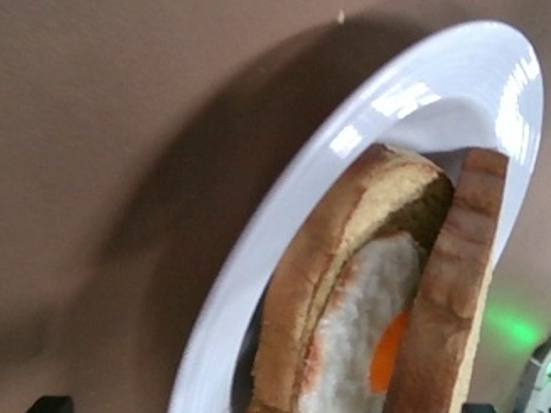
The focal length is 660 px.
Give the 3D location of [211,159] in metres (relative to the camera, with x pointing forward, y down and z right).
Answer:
(0.196, -0.014, -0.019)

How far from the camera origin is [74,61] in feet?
0.486

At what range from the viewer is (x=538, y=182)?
45.2cm

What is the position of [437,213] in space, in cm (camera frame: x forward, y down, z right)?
(24.5, 0.3, 6.1)

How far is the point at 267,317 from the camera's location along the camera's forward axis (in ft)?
0.709

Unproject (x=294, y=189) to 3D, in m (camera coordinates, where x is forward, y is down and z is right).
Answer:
(0.187, -0.005, 0.005)

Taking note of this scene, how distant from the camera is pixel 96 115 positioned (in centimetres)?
15.9

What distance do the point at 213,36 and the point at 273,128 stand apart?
45mm

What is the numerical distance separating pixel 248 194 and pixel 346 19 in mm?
66

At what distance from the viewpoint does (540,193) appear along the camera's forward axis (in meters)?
0.470

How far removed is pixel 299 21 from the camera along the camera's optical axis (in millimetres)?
196

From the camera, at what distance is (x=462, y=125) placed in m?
0.262

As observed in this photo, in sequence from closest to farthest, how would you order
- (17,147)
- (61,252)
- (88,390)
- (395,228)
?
(17,147) → (61,252) → (88,390) → (395,228)

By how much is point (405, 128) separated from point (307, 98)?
4.9cm

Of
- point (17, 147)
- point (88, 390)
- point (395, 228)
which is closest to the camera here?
point (17, 147)

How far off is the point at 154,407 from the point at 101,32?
140 mm

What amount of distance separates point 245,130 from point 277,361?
0.076m

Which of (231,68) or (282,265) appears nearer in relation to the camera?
(231,68)

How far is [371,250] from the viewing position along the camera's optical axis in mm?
222

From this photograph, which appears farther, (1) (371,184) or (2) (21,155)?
(1) (371,184)

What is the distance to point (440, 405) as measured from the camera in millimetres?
208

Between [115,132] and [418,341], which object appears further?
[418,341]

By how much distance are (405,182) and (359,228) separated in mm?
26
